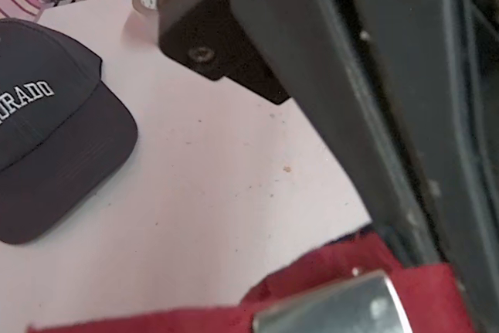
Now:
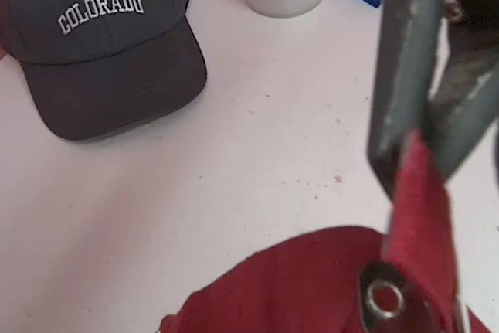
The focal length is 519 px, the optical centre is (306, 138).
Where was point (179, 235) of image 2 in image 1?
[152, 286]
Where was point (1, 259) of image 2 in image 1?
out of view
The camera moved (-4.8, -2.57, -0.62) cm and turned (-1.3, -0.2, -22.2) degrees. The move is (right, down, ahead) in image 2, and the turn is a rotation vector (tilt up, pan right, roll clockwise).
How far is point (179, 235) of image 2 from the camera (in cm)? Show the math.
In image 1: (152, 286)
Lens distortion: small, but non-square pixels can throw off triangulation
Depth ≈ 41.5 cm
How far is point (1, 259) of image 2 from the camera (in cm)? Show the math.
In image 1: out of view, so can't triangulate
Depth ≈ 40.3 cm
